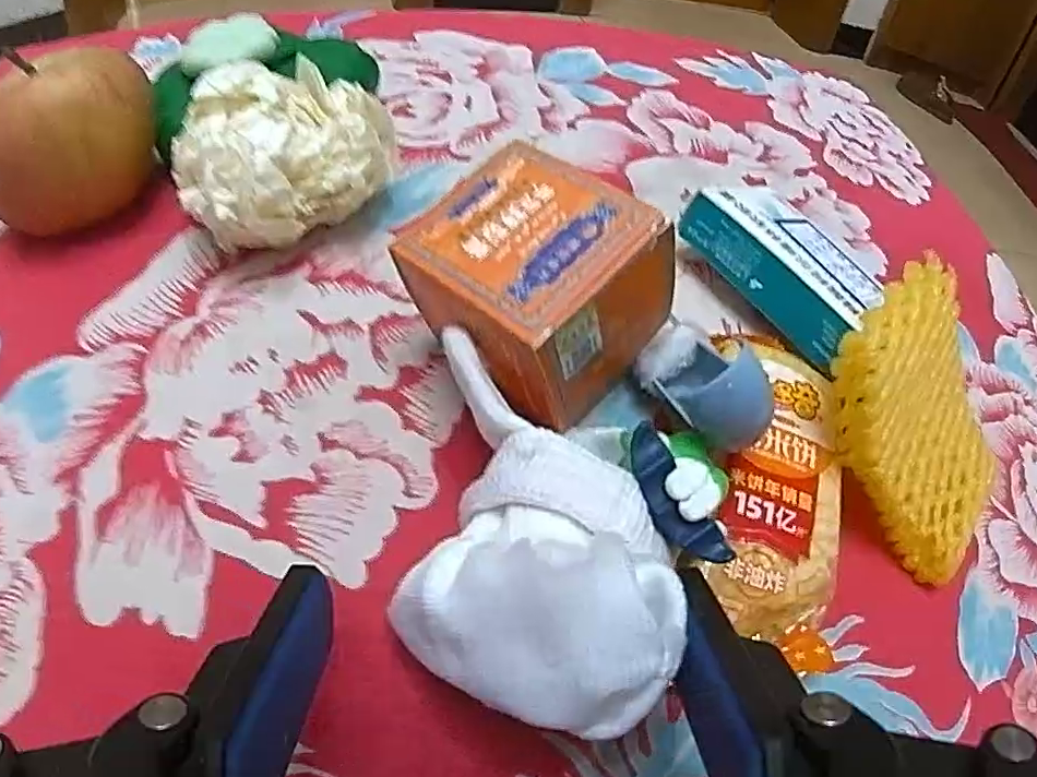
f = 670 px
Prompt: Does a 100 millimetres opening suffice to grasp the orange box across its width?
Response: Yes.

Prompt: distance from camera to the orange box? Answer in millimeters.
Response: 137 millimetres.

